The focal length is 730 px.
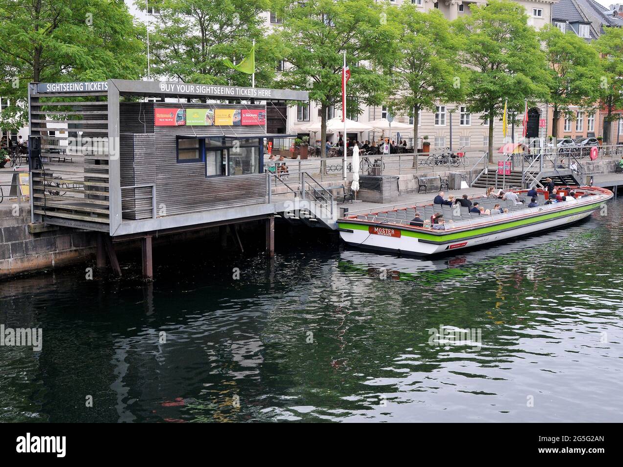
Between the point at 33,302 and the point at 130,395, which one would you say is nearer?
the point at 130,395

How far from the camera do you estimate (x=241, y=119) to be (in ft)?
85.5

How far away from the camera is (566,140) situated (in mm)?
67915

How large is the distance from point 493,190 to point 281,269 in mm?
16114

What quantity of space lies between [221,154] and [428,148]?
36.3 metres

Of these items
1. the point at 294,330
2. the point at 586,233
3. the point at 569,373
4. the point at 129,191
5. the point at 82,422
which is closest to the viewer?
the point at 82,422

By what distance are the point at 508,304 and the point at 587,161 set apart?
1364 inches

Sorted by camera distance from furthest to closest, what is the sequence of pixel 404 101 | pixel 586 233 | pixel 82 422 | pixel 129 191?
pixel 404 101 > pixel 586 233 > pixel 129 191 > pixel 82 422

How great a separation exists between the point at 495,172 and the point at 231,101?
22.1 m

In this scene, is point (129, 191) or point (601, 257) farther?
point (601, 257)

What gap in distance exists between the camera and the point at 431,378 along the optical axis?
15.6 m

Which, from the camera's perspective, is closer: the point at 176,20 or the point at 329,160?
the point at 176,20

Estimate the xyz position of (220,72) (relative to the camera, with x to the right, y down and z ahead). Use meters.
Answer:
(-4.07, -7.21, 32.81)

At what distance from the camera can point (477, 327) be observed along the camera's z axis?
19.4 m

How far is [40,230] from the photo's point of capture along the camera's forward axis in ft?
79.5

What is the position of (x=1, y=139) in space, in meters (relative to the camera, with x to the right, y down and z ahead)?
(-18.81, -5.68, 44.34)

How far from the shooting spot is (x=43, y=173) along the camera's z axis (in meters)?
24.2

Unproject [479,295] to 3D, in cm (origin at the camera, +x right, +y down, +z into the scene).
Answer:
(522, 193, 2274)

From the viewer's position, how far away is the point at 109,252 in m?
24.3

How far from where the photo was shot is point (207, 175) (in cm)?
2512

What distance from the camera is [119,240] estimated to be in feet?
76.0

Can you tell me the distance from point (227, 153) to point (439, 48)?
881 inches

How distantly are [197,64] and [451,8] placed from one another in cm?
4439
